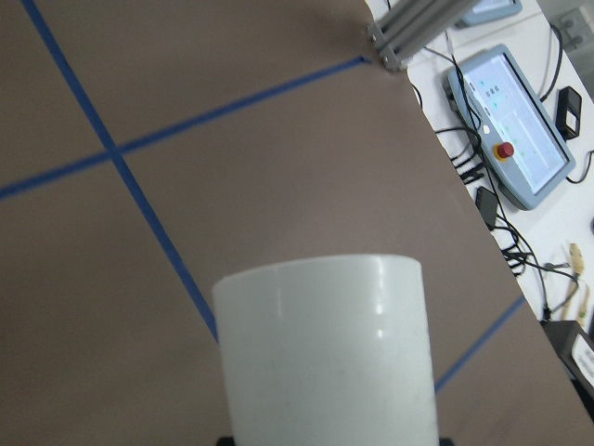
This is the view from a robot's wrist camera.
Measured from the camera, the point at 383,103 sits behind the point at 304,302 by 462 mm.
Out of the point at 166,42 and the point at 14,22, closest to the camera is the point at 14,22.
Of the point at 301,227 and the point at 544,346, the more distant from the viewpoint is the point at 544,346.
In camera coordinates, the point at 187,360 has a depth of 381 mm.
